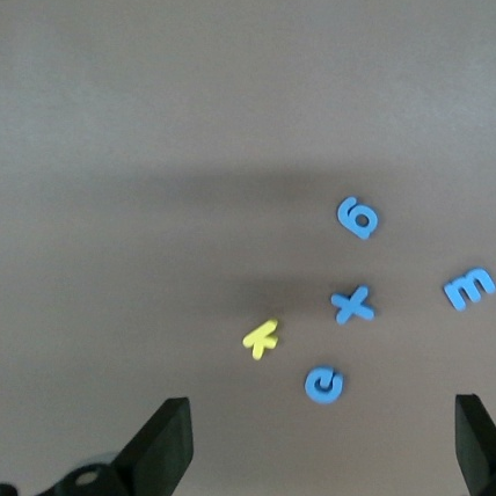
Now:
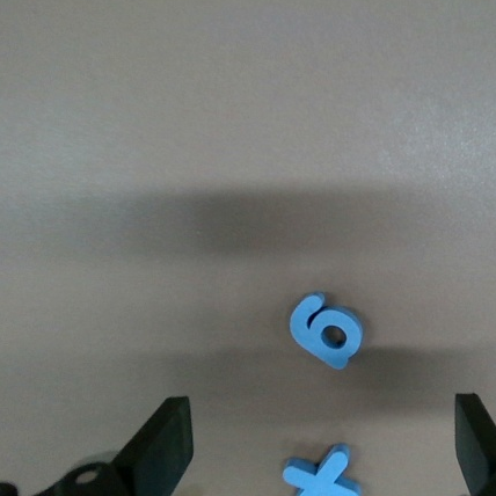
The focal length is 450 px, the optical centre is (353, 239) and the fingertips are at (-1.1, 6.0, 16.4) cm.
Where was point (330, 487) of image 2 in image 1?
[357, 307]
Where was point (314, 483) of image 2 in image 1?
[348, 305]
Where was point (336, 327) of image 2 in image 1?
[364, 215]
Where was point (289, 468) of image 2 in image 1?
[334, 295]
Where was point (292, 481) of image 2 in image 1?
[336, 303]
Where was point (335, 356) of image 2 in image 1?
[362, 231]
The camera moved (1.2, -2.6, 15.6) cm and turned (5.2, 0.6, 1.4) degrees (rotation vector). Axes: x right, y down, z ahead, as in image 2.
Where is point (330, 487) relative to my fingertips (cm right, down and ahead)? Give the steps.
Same point in image 1: (357, 307)
Lens distortion: small
Corrected for the turn = (357, 307) rotated by (-5.2, -0.6, -1.4) degrees = (355, 349)
Disparity in y = 349 - 487 = -138 px
Pixels from centre = 349 - 239 = 110 px
Depth = (focal length * move down - pixels from centre * move ahead) / disparity = (450 * (-2.6) - 110 * 15.6) / (-138) = (-1170 - 1716) / (-138) = -2886 / (-138) = 20.9 cm
Right of the camera = (x - centre x) * depth / focal length = (330 - 353) * 20.9 / 450 = -1.1 cm
Down from the camera = (y - centre y) * depth / focal length = (487 - 239) * 20.9 / 450 = 11.5 cm
From the fingertips = (right, down, depth) - fingertips = (-1.1, 11.5, 20.9) - (-1.1, 6.0, 16.4) = (0.0, 5.5, 4.5) cm
Would closing now pinch that exact spot? no
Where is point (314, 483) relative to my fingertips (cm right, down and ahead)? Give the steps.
Same point in image 1: (348, 305)
Lens distortion: small
Corrected for the turn = (348, 305) rotated by (-5.2, -0.6, -1.4) degrees = (345, 348)
Disparity in y = 348 - 483 = -135 px
Pixels from centre = 348 - 239 = 109 px
Depth = (focal length * move down - pixels from centre * move ahead) / disparity = (450 * (-2.6) - 109 * 15.6) / (-135) = (-1170 - 1700.4) / (-135) = -2870.4 / (-135) = 21.3 cm
Right of the camera ~ -1.9 cm
Down from the camera ~ 11.7 cm
From the fingertips = (right, down, depth) - fingertips = (-1.9, 11.7, 21.3) - (-1.1, 6.0, 16.4) = (-0.8, 5.7, 4.9) cm
Would closing now pinch that exact spot? no
